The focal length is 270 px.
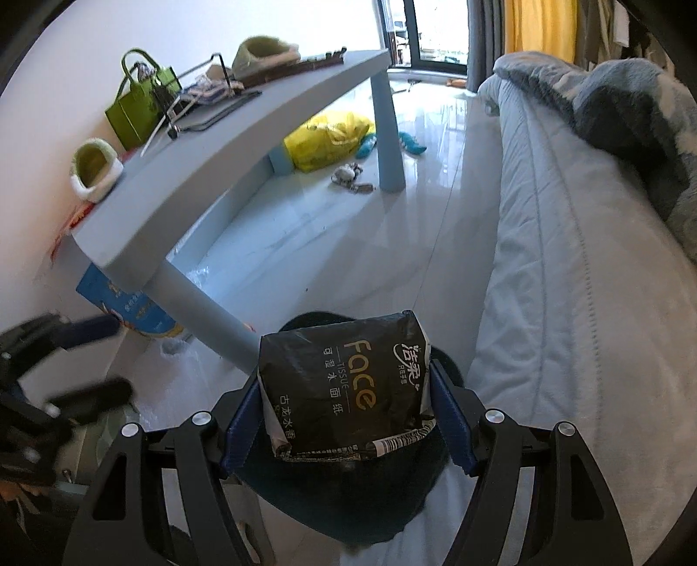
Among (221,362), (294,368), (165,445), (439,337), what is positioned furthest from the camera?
(221,362)

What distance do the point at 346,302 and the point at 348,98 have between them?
4.582 feet

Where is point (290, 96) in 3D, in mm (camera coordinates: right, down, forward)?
(-78, -268, 286)

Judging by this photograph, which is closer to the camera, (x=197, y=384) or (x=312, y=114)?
(x=312, y=114)

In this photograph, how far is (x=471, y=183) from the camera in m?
0.784

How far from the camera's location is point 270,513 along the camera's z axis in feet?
1.357

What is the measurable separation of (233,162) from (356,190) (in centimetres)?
64.8

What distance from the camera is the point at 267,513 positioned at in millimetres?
414

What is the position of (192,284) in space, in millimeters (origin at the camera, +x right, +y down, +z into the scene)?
(-189, -11, 287)

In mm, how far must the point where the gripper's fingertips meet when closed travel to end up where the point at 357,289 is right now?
528

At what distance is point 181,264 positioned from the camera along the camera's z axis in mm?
756

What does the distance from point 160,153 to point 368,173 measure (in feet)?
2.353

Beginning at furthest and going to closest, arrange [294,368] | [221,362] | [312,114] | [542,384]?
[221,362], [312,114], [542,384], [294,368]

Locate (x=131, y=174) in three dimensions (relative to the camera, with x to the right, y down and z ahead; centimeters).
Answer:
(-34.7, -19.2, 29.3)

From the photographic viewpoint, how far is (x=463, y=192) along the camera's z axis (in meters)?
0.767

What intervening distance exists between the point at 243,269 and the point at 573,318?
789 millimetres

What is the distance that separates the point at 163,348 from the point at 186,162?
543mm

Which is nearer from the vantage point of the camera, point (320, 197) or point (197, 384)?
point (197, 384)

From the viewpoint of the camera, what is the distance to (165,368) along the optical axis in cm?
62.0

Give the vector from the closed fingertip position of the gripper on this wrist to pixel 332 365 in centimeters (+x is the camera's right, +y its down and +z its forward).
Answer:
(-0.7, -0.8, -2.4)

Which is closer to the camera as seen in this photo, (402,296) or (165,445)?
(165,445)

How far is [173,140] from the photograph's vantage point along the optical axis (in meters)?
0.315

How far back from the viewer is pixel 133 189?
0.249 meters

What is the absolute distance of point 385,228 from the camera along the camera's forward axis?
73.8 centimetres

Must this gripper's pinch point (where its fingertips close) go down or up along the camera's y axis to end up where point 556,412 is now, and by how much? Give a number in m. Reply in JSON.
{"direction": "down", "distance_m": 0.029}

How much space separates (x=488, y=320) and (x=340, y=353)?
9.81 inches

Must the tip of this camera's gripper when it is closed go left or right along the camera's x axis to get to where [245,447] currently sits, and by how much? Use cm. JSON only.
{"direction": "left", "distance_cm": 3.7}
